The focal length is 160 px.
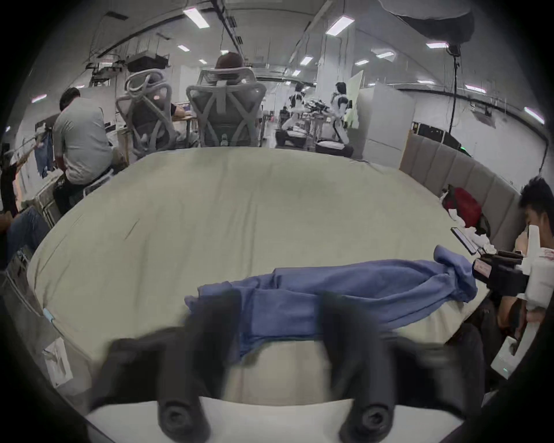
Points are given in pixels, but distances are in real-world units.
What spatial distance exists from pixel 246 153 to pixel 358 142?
121.17 inches

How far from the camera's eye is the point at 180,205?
386 millimetres

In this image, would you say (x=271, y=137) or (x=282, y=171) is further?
(x=271, y=137)

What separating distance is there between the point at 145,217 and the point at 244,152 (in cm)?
67.4

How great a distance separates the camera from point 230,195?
448 mm

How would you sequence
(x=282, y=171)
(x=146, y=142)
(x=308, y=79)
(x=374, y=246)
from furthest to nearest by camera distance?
(x=308, y=79) → (x=146, y=142) → (x=282, y=171) → (x=374, y=246)

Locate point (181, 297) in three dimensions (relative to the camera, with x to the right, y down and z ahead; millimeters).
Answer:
(-139, 109, 196)

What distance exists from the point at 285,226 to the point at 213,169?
0.44 metres

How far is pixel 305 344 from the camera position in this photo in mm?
151

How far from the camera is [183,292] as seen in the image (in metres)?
0.20

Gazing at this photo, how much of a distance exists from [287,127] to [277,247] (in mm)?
3775

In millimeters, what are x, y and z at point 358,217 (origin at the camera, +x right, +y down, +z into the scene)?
(222, -11, 416)

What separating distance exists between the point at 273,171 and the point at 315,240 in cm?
41.0

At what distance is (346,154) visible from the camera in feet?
8.84

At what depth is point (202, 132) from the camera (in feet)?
3.44

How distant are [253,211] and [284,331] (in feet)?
0.95

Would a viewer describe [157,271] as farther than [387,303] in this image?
Yes

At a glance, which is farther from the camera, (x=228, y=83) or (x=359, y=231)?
(x=228, y=83)

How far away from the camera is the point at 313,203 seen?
451 millimetres

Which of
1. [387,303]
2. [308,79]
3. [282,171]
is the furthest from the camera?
[308,79]

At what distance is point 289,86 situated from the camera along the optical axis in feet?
17.79

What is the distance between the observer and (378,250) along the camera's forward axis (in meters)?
0.32

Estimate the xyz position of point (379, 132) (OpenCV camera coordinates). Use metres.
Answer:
(1.976, -1.731, 2.485)
